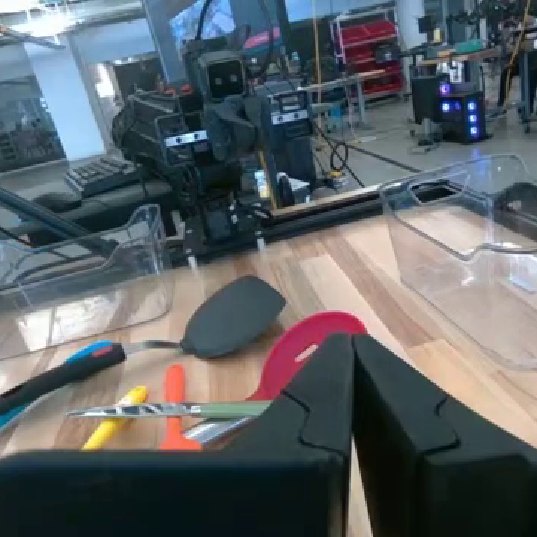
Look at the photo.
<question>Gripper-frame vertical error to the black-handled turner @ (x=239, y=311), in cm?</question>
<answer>Move the gripper 16.4 centimetres down.</answer>
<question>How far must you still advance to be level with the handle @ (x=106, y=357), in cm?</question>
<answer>About 30.7 centimetres.</answer>
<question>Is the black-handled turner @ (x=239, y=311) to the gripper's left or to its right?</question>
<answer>Looks like left.</answer>
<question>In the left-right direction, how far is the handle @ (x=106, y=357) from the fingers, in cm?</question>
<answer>Roughly 20.2 centimetres left.</answer>
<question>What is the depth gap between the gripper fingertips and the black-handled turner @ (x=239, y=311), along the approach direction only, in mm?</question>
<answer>Roughly 366 millimetres ahead of the tips.</answer>
